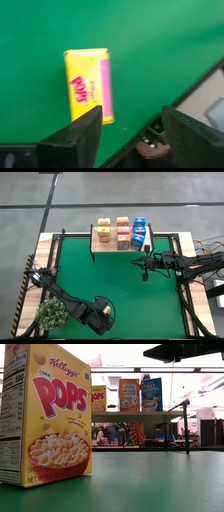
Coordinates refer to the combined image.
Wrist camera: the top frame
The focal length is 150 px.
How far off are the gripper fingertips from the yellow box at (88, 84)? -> 2.0 inches
